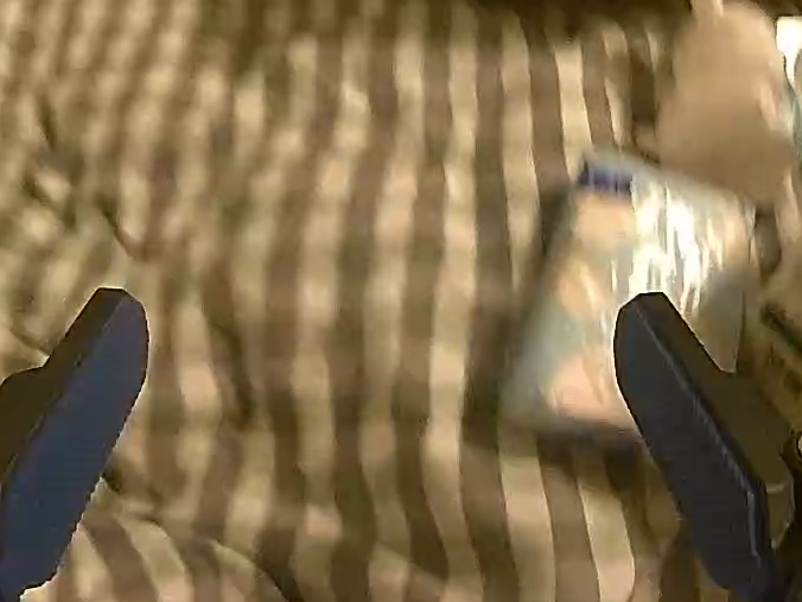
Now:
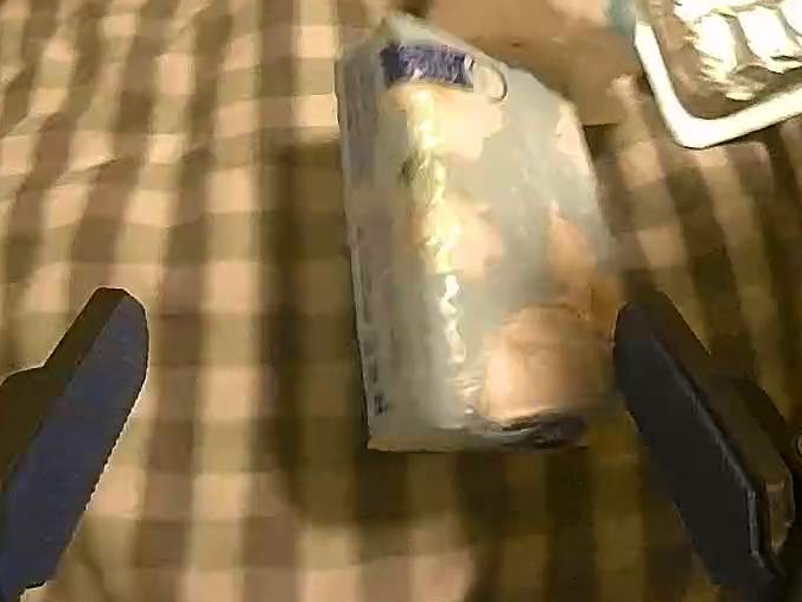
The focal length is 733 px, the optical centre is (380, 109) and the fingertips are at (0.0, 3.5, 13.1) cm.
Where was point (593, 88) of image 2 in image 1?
[766, 182]
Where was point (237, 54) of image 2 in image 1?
[515, 122]
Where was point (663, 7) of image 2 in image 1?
out of view
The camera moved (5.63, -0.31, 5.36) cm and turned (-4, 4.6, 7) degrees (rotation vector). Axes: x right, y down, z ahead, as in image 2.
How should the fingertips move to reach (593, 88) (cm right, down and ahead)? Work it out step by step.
Match in image 1: (766, 182)
Lens distortion: too large to triangulate
Depth: about 15.3 cm
Right of the camera: about 4.6 cm
Down from the camera: about -0.5 cm
Offset = (right, down, depth) - fingertips = (4.6, -0.5, 15.3) - (0.0, 3.5, 13.1) = (4.6, -4.0, 2.2) cm
Would the fingertips close on that exact spot? no
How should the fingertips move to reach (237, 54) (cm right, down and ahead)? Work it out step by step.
Match in image 1: (515, 122)
Lens distortion: small
Without the rotation = (515, 122) rotated by (4, -4.6, -7) degrees = (453, 58)
Disparity in x = 453 - 237 = 216 px
Pixels from centre = 453 - 380 = 73 px
Depth = (focal length * move right - pixels from centre * move ahead) / disparity = (733 * 5.63 - 73 * 5.36) / 216 = (4126.79 - 391.28) / 216 = 3735.51 / 216 = 17.3 cm
Right of the camera = (x - centre x) * depth / focal length = (237 - 380) * 17.3 / 733 = -3.4 cm
Down from the camera = (y - centre y) * depth / focal length = (54 - 109) * 17.3 / 733 = -1.3 cm
Offset = (right, down, depth) - fingertips = (-3.4, -1.3, 17.3) - (0.0, 3.5, 13.1) = (-3.4, -4.8, 4.2) cm
Would the fingertips close on that exact spot? no
